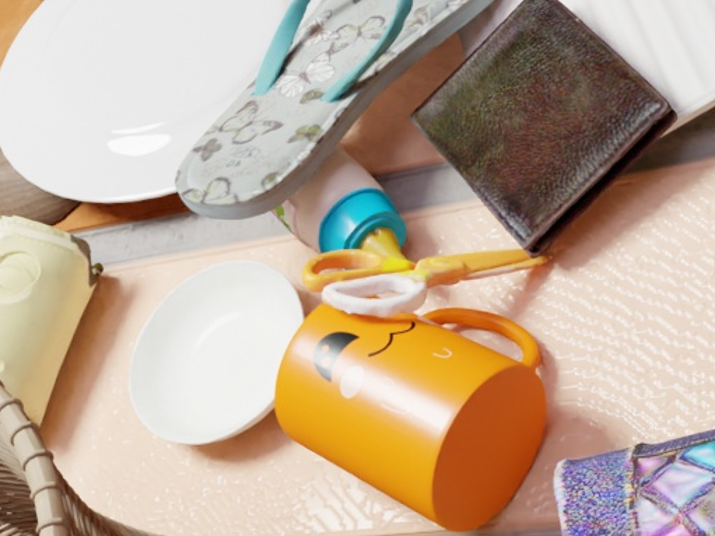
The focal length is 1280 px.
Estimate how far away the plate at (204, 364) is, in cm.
66.6
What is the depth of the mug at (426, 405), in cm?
58.4
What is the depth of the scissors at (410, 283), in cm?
59.8
